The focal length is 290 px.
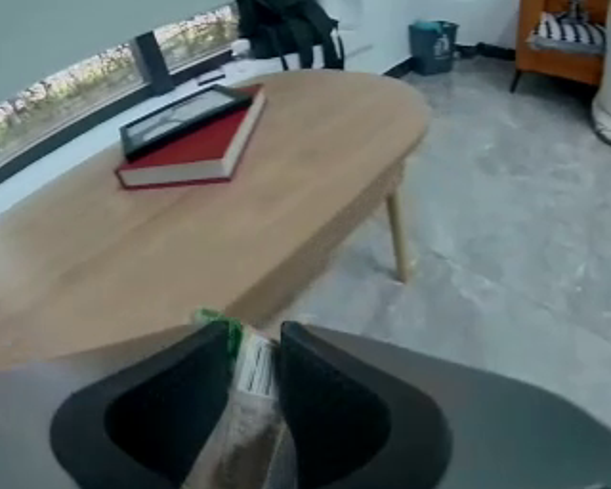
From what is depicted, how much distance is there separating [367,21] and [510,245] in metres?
1.130

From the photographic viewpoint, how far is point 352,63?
1.165m

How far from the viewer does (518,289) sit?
2.044ft

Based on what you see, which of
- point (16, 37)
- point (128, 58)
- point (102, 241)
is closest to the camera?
point (102, 241)

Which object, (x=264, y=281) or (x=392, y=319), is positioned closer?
(x=264, y=281)

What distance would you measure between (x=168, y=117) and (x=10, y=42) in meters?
0.658

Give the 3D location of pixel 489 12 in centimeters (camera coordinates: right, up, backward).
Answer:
(125.5, 139.6, -136.1)

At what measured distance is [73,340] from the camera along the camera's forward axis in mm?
199

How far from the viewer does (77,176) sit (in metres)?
0.412

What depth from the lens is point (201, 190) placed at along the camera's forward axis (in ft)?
1.042

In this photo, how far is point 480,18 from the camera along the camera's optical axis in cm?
142.3

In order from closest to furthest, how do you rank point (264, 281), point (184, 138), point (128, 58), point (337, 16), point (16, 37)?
1. point (264, 281)
2. point (184, 138)
3. point (16, 37)
4. point (128, 58)
5. point (337, 16)

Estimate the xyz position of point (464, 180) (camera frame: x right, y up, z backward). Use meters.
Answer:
(0.521, 0.190, -0.882)

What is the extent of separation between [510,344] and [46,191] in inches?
37.53

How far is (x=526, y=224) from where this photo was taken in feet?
2.403

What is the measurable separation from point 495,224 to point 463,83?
109.0 cm

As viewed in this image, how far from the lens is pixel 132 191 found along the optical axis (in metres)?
0.340

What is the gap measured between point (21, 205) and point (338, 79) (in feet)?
2.148

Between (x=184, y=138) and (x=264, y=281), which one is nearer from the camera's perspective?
(x=264, y=281)

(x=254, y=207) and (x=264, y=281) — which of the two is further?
(x=254, y=207)

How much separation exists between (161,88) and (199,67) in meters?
0.196

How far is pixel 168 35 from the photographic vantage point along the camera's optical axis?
0.829 m

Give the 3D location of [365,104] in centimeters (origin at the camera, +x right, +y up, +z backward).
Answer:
(9.6, 20.7, -40.3)
